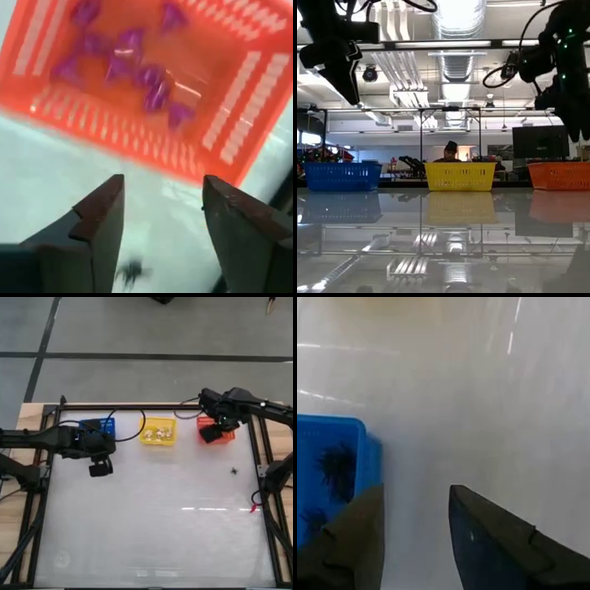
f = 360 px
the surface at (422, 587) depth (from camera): 27.8 centimeters.
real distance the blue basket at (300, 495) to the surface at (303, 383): 10.1 centimeters.
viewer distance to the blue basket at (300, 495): 29.9 centimeters.
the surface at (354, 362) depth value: 29.2 centimeters.
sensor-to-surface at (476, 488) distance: 26.7 centimeters.
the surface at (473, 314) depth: 26.6 centimeters.
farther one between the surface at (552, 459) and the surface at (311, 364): The surface at (311, 364).
